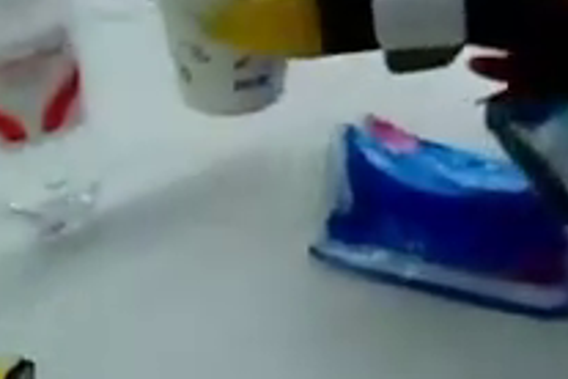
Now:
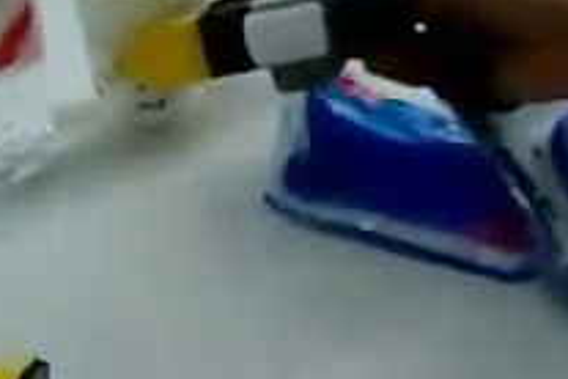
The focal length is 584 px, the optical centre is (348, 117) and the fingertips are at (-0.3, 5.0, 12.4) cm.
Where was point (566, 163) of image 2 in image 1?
out of view
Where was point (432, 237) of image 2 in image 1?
[473, 280]
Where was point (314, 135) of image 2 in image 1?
[356, 190]
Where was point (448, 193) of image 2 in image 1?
[488, 236]
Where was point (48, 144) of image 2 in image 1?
[95, 200]
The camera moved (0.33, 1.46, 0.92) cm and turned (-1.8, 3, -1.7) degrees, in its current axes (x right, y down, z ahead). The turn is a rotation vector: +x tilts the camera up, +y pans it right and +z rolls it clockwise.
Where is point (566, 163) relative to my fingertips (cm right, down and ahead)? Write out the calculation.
Same point in image 1: out of view, so can't triangulate
Depth ≈ 25.2 cm
Right of the camera ≈ 9.9 cm
Down from the camera ≈ 2.1 cm
Offset = (right, down, depth) - fingertips = (9.9, 2.1, 25.2) - (-0.3, 5.0, 12.4) = (10.2, -2.9, 12.8) cm
Between the fingers? no
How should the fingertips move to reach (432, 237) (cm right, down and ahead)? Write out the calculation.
Same point in image 1: (473, 280)
Lens distortion: too large to triangulate
Depth ≈ 25.9 cm
Right of the camera = (x - centre x) · depth / focal length = (432 - 348) · 25.9 / 584 = 3.7 cm
Down from the camera = (y - centre y) · depth / focal length = (237 - 117) · 25.9 / 584 = 5.3 cm
Offset = (right, down, depth) - fingertips = (3.7, 5.3, 25.9) - (-0.3, 5.0, 12.4) = (4.0, 0.3, 13.5) cm
Between the fingers? no
